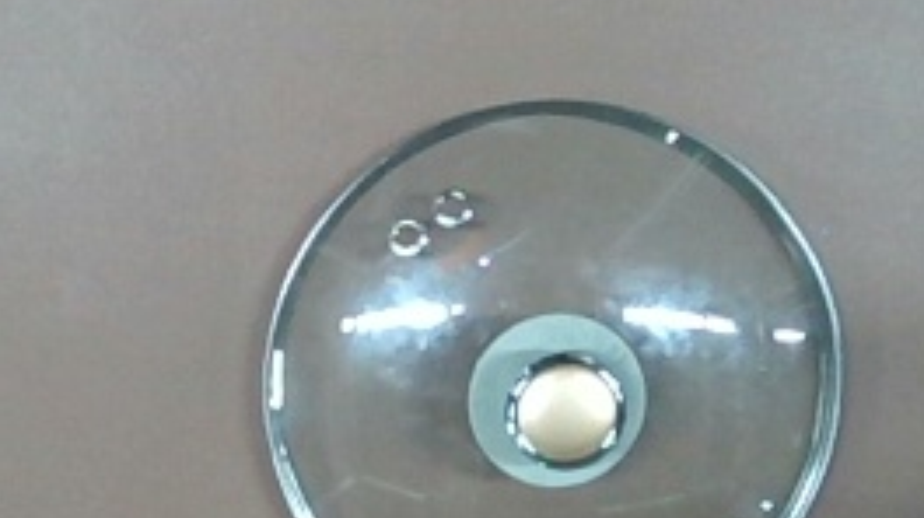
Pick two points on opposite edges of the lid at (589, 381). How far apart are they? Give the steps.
Physical size ≈ 24.1 cm
Edge pixels: (264, 381), (838, 381)
Size in pixels = 838 - 264 = 574 px
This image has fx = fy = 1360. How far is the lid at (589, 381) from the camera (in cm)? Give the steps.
Depth = focal length × physical size / size in pixels = 1360 × 24.1 / 574 = 57.1 cm
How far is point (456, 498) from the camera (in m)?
0.58
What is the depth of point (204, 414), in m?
0.58
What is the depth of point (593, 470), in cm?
52.6
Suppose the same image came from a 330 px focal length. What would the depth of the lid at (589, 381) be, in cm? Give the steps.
Depth = focal length × physical size / size in pixels = 330 × 24.1 / 574 = 13.9 cm
